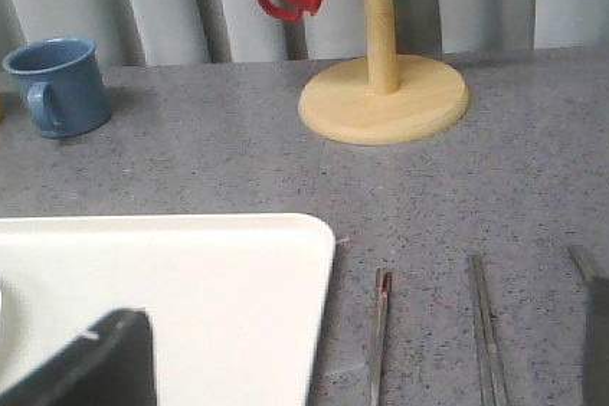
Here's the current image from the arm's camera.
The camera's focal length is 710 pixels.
**Question:** Teleop check — nudging the hand 8 centimeters forward, would it still be short of the silver fork at column 376, row 393?
A: No B: Yes
**Answer:** B

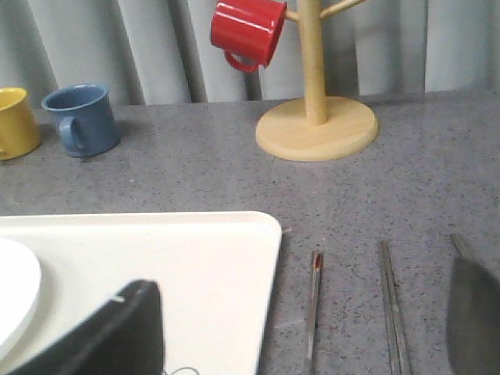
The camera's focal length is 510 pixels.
**Question:** Teleop check — nudging the hand 36 centimeters forward, would it still be short of the fork at column 309, row 352?
A: Yes B: No
**Answer:** B

